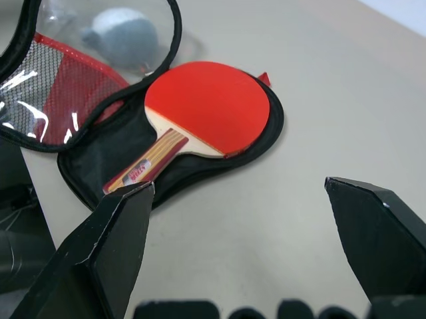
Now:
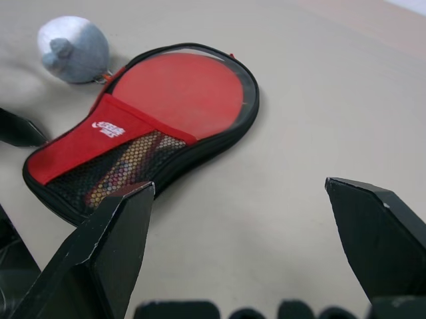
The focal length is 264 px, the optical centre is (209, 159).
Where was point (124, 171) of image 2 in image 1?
[144, 169]
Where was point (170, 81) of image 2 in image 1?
[201, 89]
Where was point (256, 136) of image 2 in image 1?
[276, 153]
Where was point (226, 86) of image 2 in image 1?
[253, 101]
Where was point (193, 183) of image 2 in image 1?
[209, 189]
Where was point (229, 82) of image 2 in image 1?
[257, 98]
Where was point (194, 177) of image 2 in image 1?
[211, 184]
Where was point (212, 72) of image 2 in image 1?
[242, 86]
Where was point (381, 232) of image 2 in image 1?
on the gripper
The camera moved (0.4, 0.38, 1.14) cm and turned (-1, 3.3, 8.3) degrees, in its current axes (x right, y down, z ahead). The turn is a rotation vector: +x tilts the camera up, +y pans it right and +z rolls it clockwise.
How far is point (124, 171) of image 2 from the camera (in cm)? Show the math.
Same point in image 1: (144, 169)
Lens distortion: small
Corrected for the turn = (144, 169) rotated by (1, -3.3, -8.3) degrees = (130, 175)
Disparity in x = 130 − 124 = 6 px, too small to triangulate
Depth by eye ≈ 22.8 cm
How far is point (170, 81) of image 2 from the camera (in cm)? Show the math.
Same point in image 1: (201, 89)
Lens distortion: small
Corrected for the turn = (201, 89) rotated by (1, -3.3, -8.3) degrees = (175, 87)
Disparity in y = 87 − 81 = 6 px, too small to triangulate
Depth by eye ≈ 31.1 cm
